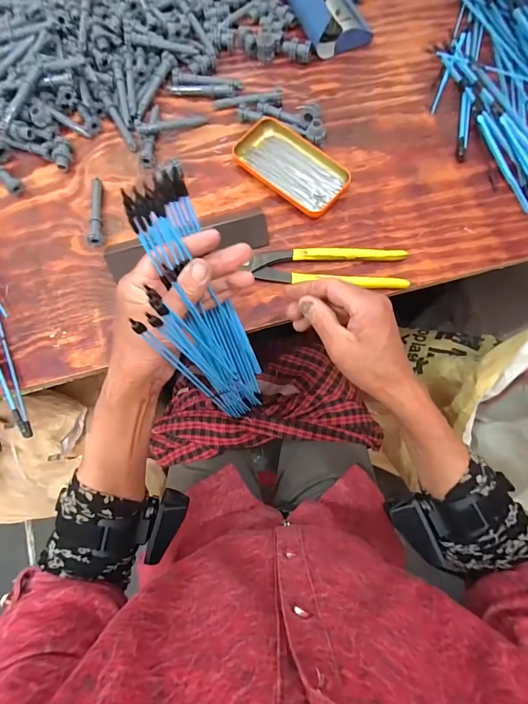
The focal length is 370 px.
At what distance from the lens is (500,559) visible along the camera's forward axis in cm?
31.9

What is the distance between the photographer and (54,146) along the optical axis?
482 mm

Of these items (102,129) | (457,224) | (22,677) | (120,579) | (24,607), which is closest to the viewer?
(22,677)

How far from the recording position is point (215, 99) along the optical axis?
0.515 metres

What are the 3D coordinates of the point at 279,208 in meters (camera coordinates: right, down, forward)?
(0.020, -0.181, 0.465)

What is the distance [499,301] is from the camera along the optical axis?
96.7 centimetres

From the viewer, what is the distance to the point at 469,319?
1.086 m

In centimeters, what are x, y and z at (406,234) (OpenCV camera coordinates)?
(17.5, -14.5, 45.4)

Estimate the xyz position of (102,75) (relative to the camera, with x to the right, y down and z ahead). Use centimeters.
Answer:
(-22.0, -37.7, 50.2)

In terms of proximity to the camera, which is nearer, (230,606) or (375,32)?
(230,606)

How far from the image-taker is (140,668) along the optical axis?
0.203 metres

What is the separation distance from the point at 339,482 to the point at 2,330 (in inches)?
19.47

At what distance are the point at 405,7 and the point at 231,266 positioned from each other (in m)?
0.570

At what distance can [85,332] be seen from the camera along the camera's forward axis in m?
0.435

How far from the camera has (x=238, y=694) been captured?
0.177 m

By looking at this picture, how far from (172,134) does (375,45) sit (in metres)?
0.331

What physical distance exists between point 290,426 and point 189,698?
0.408 meters

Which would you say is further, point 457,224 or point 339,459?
point 339,459

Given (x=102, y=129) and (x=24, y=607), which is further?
(x=102, y=129)

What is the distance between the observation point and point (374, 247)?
45.3 cm

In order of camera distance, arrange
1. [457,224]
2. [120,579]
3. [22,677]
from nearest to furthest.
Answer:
[22,677] → [120,579] → [457,224]

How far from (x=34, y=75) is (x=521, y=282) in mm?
1026

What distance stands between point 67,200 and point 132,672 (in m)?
0.506
